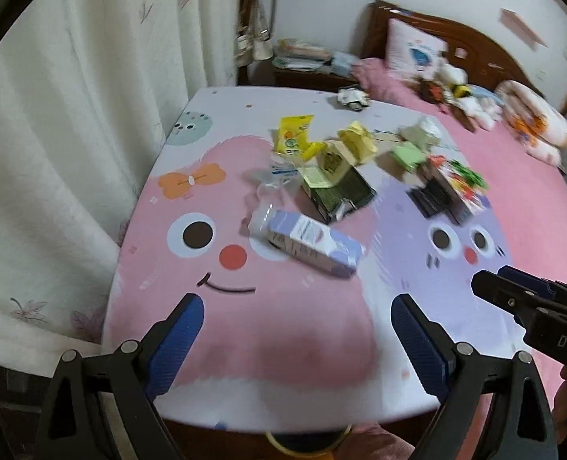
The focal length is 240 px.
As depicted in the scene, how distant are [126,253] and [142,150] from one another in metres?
0.201

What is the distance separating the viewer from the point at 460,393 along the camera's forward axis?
0.044 m

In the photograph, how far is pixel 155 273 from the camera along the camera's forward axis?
0.890ft

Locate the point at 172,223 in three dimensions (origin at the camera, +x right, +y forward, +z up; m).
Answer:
(-0.151, 0.309, 0.008)

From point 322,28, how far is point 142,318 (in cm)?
154.3

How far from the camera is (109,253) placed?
0.865ft

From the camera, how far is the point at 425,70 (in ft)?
3.022

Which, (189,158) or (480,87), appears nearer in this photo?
(189,158)

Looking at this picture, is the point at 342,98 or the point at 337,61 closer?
the point at 342,98

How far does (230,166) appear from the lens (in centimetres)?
36.9

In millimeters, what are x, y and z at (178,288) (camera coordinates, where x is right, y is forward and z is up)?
(-124, 264, -69)

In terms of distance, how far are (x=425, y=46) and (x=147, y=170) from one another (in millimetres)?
1414

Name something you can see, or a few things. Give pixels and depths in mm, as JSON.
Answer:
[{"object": "tabletop", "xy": [296, 338], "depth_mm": 244}]

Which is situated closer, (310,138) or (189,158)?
(189,158)

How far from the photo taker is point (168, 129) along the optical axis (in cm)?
42.8

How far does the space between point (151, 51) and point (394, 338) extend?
571mm

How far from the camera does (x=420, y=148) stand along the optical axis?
431 millimetres

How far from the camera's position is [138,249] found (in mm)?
285
